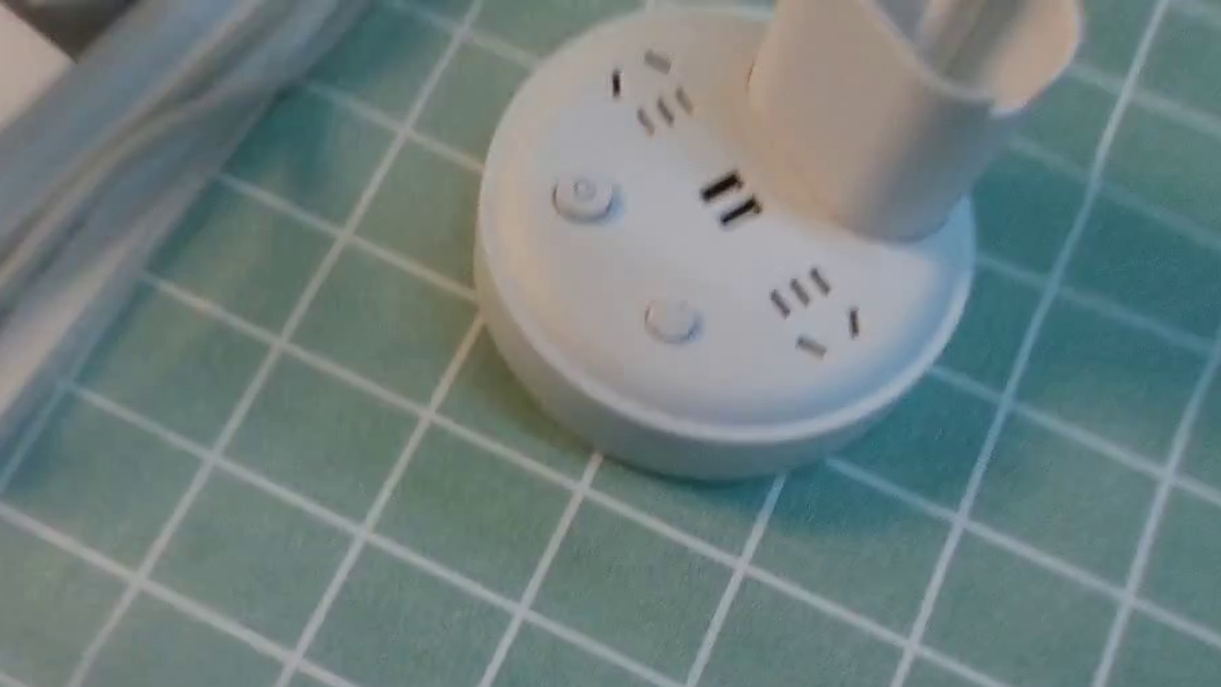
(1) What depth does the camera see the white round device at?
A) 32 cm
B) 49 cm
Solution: A) 32 cm
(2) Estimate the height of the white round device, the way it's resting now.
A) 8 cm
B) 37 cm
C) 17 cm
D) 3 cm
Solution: D) 3 cm
